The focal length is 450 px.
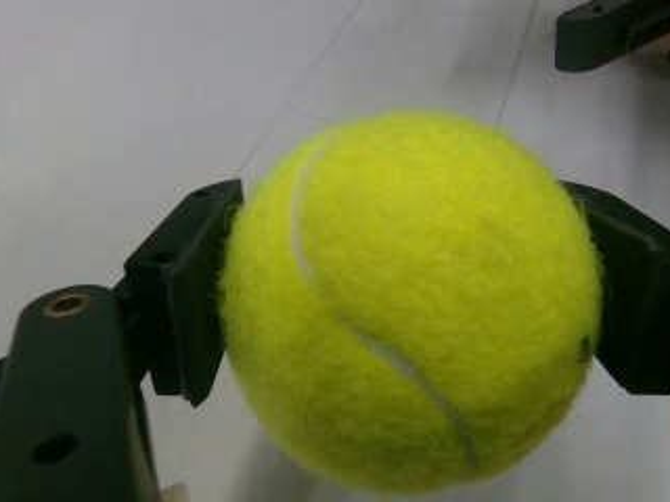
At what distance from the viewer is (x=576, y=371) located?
0.073 meters

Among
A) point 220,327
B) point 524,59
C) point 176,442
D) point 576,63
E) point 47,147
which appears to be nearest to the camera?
point 220,327

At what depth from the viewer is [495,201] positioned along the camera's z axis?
7.1 centimetres

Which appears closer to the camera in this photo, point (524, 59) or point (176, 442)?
point (176, 442)

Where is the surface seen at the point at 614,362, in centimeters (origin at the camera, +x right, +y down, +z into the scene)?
(5.5, 2.2, 8.5)

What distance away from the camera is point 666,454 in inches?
5.36

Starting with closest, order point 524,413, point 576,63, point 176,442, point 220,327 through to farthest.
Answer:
point 524,413, point 220,327, point 176,442, point 576,63

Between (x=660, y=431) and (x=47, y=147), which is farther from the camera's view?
(x=47, y=147)

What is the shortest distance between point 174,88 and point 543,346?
18.7 cm

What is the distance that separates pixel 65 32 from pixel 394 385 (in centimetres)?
22.9

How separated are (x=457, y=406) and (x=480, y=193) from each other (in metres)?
0.033

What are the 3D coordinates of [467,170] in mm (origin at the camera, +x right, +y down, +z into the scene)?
(22, -13, 73)

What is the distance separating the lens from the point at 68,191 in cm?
16.7

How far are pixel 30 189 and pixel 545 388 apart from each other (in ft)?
0.576

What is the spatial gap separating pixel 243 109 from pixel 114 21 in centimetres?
8.4

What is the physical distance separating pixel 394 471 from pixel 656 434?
0.387 ft

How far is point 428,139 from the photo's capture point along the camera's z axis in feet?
0.254

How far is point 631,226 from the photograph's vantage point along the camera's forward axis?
8.2cm

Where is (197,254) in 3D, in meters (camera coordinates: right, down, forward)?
(-0.025, 0.001, 0.084)

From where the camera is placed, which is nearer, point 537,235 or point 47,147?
point 537,235

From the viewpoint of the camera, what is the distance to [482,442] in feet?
0.228

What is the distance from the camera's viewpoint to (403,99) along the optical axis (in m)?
0.213

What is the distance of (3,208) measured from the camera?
0.161 metres
